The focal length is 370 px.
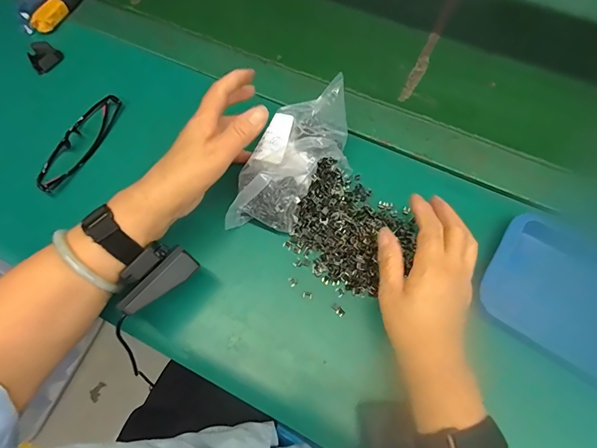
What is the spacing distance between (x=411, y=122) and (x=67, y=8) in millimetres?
494

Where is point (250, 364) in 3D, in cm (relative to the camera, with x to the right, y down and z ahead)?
(-4.5, 13.1, 34.6)

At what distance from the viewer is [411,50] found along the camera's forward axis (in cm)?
48.5

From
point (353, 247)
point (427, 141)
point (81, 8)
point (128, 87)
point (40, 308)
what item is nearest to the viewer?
point (40, 308)

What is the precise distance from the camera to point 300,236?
386 mm

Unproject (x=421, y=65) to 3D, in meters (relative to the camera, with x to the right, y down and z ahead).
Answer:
(0.158, -0.203, 0.476)

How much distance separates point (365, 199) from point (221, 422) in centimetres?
32.8

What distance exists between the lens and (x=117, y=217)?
29.8 cm

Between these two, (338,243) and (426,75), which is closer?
(338,243)

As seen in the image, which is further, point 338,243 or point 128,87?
point 128,87

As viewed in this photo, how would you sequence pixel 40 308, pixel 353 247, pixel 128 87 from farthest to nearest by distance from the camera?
1. pixel 128 87
2. pixel 353 247
3. pixel 40 308

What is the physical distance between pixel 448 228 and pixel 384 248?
5.6cm

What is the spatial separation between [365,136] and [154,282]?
0.901 feet

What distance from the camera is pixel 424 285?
0.953 feet

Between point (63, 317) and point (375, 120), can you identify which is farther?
point (375, 120)

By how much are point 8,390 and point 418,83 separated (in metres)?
0.513

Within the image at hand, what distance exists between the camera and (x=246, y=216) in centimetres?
39.1

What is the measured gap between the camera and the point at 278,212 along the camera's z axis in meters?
0.365

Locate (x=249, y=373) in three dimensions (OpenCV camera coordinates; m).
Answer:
(-0.045, 0.138, 0.343)

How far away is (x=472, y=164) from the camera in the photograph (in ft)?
1.356

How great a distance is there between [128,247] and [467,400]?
28.7 cm

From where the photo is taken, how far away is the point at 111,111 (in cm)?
45.8

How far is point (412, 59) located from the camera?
0.480 metres
